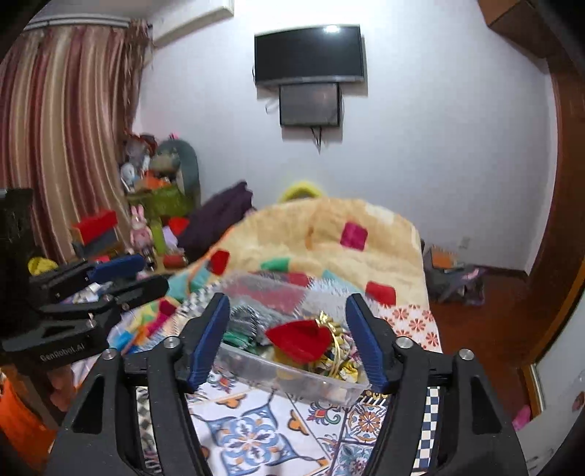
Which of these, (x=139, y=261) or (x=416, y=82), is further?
(x=416, y=82)

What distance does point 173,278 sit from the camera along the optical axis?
0.721 m

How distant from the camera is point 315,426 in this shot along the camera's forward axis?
0.703 ft

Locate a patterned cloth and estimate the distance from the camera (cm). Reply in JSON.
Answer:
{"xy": [252, 436], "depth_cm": 19.9}

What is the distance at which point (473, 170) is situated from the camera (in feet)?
3.605

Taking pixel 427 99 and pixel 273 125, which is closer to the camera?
pixel 427 99

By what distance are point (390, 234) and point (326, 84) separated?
1.043m

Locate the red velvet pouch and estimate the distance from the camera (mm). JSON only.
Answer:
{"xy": [298, 340], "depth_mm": 255}

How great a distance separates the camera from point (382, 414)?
22.0cm

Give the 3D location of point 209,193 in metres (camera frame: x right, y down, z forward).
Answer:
(-0.656, -0.421, 1.837)

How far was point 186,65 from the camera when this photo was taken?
4.430 ft

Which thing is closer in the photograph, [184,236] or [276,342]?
[276,342]

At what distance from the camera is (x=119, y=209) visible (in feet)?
4.817

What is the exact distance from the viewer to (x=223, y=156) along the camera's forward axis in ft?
5.399

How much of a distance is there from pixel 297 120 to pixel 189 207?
1.123 m

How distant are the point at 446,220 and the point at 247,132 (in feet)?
5.201

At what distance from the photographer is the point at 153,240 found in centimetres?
105.3

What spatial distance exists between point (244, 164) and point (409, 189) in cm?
121.1

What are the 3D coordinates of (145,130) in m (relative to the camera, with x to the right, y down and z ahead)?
(-1.410, -1.120, 1.738)

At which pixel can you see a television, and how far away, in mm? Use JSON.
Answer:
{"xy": [308, 55], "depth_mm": 1064}
